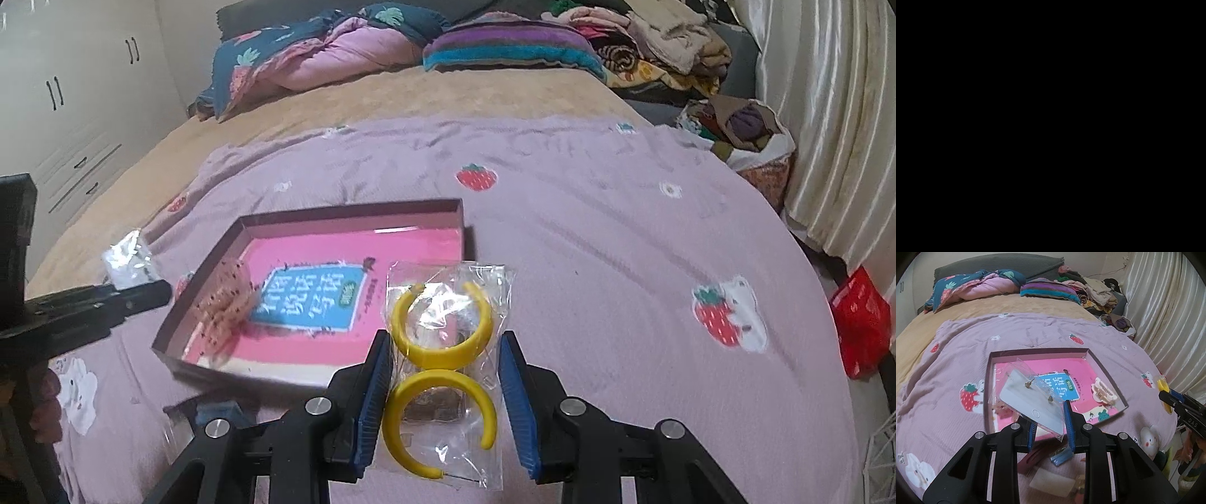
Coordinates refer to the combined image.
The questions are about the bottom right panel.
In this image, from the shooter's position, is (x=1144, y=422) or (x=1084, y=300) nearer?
(x=1144, y=422)

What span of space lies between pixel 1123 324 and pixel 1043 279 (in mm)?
1150

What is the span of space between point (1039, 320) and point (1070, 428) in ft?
1.793

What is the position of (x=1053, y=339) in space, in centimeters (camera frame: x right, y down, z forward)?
(1.1, -13.6, 42.8)

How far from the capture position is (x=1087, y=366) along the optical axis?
36.6cm

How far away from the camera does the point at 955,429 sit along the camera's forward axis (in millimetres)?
163

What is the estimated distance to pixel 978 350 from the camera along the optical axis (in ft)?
1.024

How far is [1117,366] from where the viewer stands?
0.391 metres

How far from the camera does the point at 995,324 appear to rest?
43.1 cm

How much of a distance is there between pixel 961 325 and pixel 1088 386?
1.789 ft

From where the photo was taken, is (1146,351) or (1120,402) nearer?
(1120,402)

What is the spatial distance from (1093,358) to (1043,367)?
0.160 meters

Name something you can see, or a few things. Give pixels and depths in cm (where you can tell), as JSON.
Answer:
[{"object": "small blue packet", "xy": [1061, 456], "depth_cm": 16.0}, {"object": "flat white card", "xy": [1053, 484]}, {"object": "clear bag", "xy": [1031, 395]}, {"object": "blue card", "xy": [1062, 387], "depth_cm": 28.5}, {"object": "box", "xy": [1109, 376], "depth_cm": 30.3}]

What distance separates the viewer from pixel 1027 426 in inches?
2.94

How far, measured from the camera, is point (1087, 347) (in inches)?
17.20

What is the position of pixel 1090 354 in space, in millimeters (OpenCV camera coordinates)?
(128, -66, 368)

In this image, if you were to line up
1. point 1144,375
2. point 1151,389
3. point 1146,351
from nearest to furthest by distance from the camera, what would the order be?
point 1151,389
point 1144,375
point 1146,351

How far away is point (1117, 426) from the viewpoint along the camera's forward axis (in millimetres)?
236
